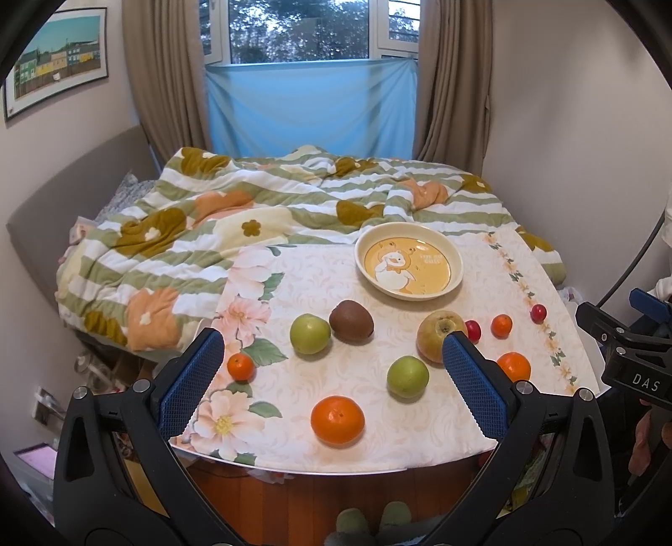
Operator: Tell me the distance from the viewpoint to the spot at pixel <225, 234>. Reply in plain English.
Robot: The distance between the lens and the spot at pixel <225, 234> is 32.2 inches.
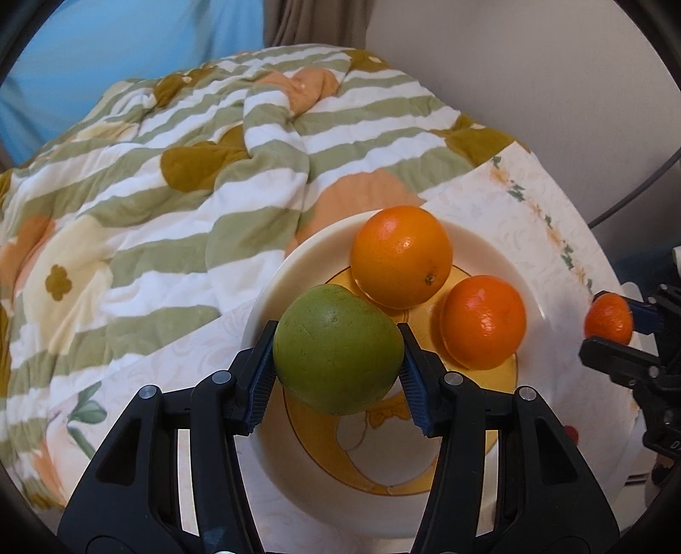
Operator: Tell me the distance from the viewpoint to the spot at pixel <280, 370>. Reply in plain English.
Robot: The distance between the lens and the spot at pixel <280, 370> is 3.4 inches.
